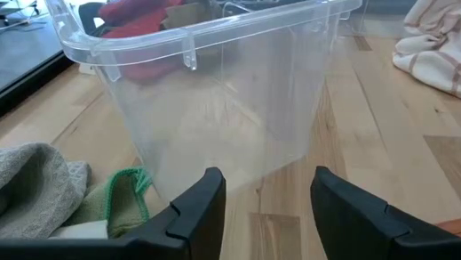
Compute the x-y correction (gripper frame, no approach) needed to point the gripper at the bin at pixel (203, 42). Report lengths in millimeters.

27 millimeters left, then 49 millimeters up

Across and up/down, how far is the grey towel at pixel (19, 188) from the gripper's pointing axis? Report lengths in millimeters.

159 millimeters left, then 45 millimeters down

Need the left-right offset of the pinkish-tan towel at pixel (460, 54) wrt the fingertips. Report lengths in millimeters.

285 millimeters right

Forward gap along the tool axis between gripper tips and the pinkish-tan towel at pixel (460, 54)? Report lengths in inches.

11.9 inches

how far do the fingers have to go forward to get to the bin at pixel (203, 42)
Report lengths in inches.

1.6 inches

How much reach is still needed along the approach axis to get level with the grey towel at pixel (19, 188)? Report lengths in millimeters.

71 millimeters

